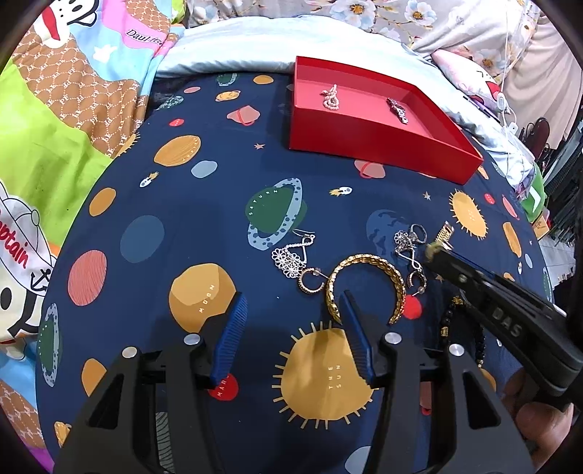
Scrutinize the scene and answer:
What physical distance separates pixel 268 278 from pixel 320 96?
0.295 meters

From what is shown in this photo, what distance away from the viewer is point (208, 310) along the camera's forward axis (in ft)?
0.417

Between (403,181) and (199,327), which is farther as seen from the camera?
(403,181)

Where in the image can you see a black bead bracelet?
(446, 321)

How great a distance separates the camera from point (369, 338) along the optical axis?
7.7 cm

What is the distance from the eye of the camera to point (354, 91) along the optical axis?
33.2 centimetres

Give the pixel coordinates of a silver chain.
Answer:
(406, 243)

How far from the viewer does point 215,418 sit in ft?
0.303

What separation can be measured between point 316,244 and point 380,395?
0.116 metres

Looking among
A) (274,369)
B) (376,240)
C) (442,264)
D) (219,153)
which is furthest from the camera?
(219,153)

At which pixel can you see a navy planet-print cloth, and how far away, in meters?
(182, 219), 0.158 meters

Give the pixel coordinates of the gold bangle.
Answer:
[366,259]

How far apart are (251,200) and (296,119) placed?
8.4 cm

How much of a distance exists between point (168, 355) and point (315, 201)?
15.3 centimetres

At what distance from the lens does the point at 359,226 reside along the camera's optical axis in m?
0.175

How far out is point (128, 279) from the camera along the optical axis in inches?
4.99

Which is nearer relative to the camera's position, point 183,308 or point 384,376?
point 384,376

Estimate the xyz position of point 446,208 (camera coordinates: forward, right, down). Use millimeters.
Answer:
(204, 170, -32)

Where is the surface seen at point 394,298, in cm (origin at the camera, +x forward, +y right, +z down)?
(14.6, 7.4, 4.5)

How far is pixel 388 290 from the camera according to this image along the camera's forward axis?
0.489ft

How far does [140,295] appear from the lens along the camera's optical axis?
0.123 meters

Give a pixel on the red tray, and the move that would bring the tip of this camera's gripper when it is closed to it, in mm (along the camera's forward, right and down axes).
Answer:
[364, 124], offset (50, 67, -138)

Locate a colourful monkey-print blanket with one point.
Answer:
(55, 128)
